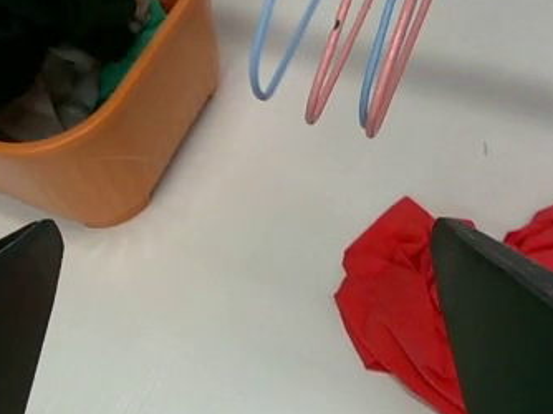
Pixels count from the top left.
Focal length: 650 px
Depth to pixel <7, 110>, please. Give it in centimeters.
Approximately 51.4 cm.
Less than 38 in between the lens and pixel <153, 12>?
Yes.
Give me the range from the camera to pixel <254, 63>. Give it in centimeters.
Approximately 66.9 cm.
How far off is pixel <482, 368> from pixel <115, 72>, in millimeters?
Approximately 471 mm.
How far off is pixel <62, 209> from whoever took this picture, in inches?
Approximately 22.1 in.
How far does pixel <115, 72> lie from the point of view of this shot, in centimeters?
Approximately 53.7 cm.
